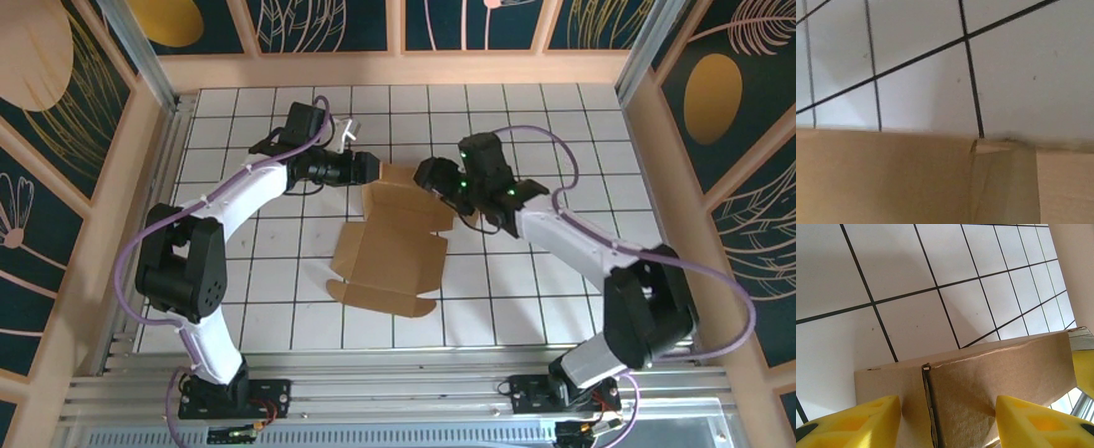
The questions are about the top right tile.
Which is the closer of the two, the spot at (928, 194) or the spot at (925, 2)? The spot at (928, 194), it seems.
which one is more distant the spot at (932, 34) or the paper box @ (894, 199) The spot at (932, 34) is the more distant one.
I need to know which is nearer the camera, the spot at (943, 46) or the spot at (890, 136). The spot at (890, 136) is in front.
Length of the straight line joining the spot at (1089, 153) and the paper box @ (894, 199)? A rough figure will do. Best guess: 15 centimeters.
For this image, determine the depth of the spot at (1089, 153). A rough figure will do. 22 centimeters or so.
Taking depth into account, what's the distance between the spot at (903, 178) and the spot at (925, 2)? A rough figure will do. Best guess: 23 centimeters.
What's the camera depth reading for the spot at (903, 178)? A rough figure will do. I'd say 10 centimeters.
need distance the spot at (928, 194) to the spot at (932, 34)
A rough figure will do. Close to 22 centimeters.
